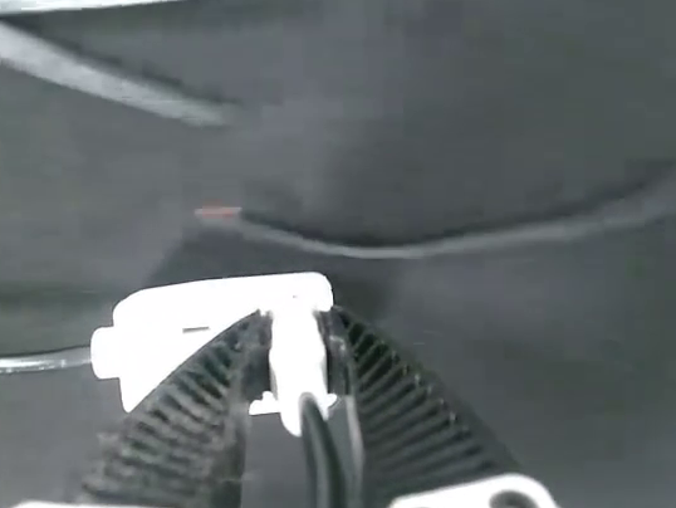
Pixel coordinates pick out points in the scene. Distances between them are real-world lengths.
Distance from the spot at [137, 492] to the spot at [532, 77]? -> 11.6 centimetres
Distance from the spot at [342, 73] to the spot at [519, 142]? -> 4.5 centimetres
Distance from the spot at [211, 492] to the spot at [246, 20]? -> 9.6 centimetres
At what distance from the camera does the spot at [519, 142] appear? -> 13.6 centimetres
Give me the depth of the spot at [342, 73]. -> 13.0 centimetres
